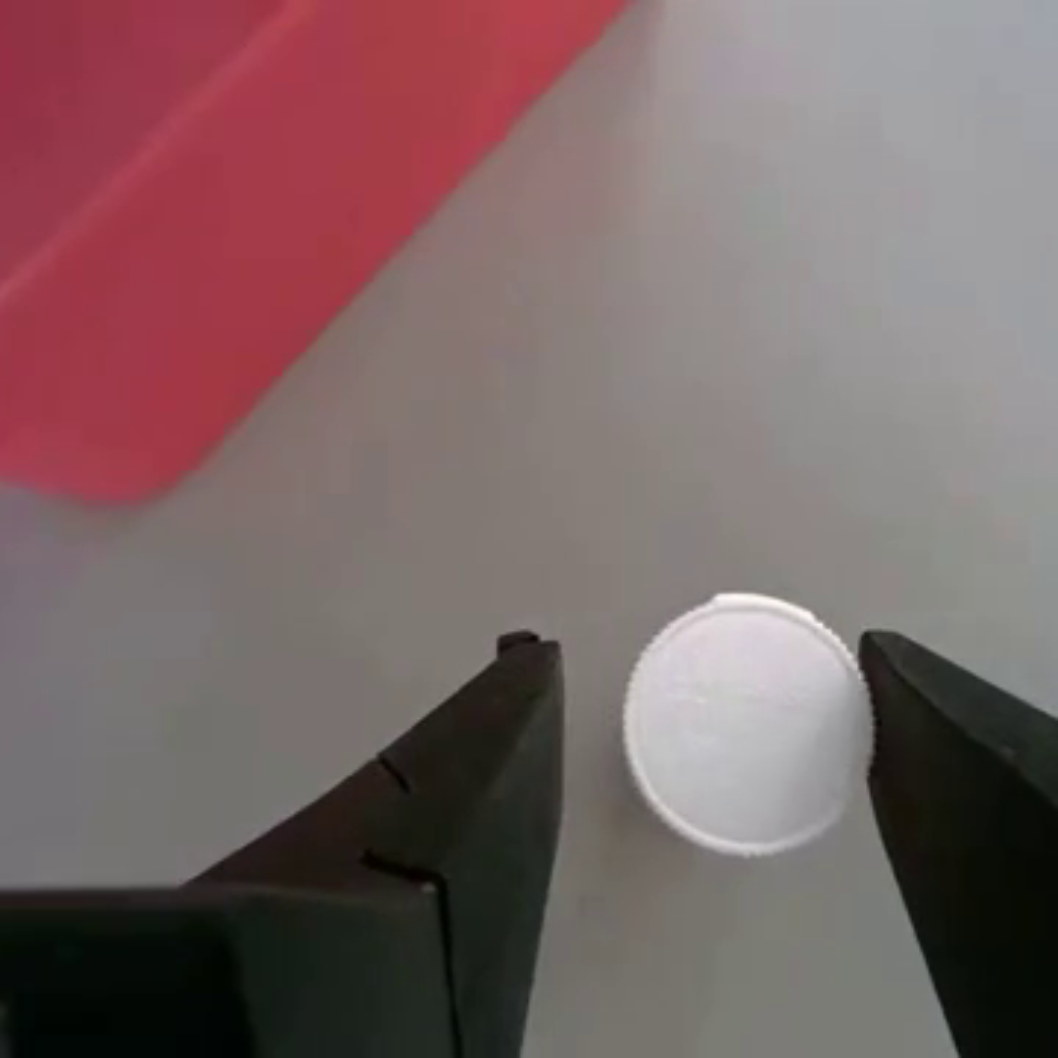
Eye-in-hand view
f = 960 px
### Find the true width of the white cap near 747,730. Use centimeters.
2.6 cm

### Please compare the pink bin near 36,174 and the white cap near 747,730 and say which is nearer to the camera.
the white cap

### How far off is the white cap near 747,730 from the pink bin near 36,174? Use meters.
0.167 m

